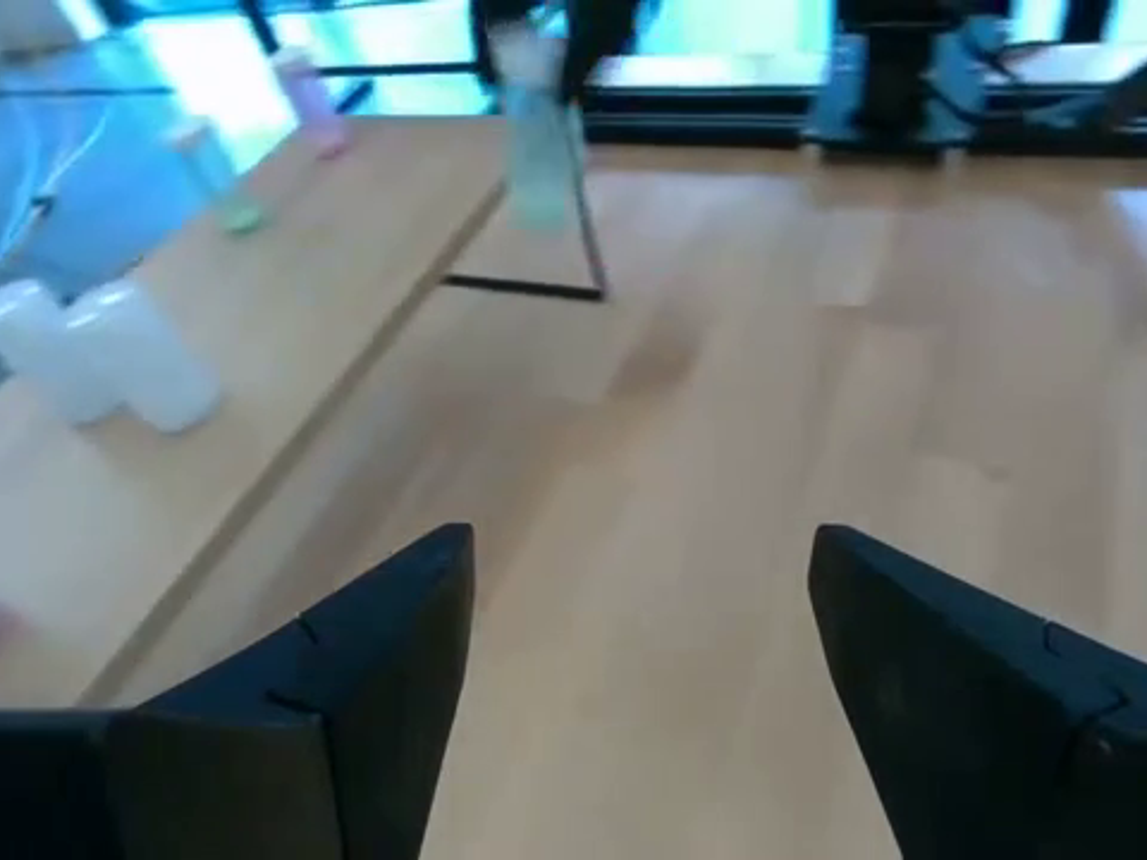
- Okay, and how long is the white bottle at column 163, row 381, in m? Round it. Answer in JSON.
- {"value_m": 0.07}
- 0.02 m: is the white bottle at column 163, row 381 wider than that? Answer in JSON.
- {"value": true}
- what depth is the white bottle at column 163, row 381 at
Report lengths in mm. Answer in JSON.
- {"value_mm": 323}
